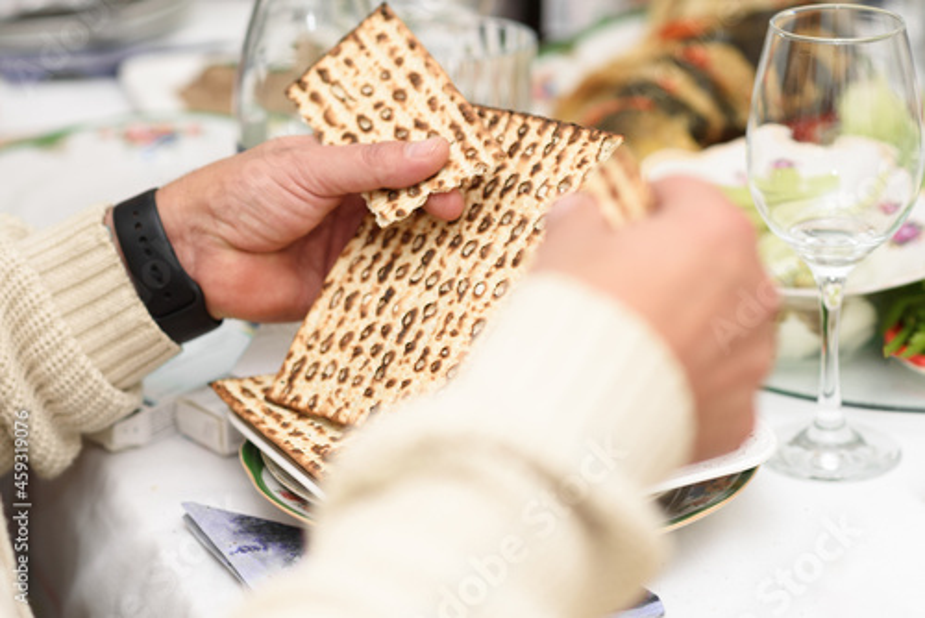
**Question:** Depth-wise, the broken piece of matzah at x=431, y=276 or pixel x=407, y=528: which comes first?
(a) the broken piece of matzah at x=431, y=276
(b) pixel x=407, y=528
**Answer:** (b)

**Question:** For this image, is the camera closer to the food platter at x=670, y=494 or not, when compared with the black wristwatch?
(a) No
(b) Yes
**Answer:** (b)

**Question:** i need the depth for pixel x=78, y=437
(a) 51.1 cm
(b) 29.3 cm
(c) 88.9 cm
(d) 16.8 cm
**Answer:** (c)

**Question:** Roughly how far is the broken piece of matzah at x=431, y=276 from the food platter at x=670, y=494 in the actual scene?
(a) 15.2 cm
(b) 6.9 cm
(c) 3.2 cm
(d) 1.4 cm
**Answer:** (a)

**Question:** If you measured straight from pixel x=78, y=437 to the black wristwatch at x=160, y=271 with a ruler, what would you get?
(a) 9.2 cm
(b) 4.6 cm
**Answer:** (a)

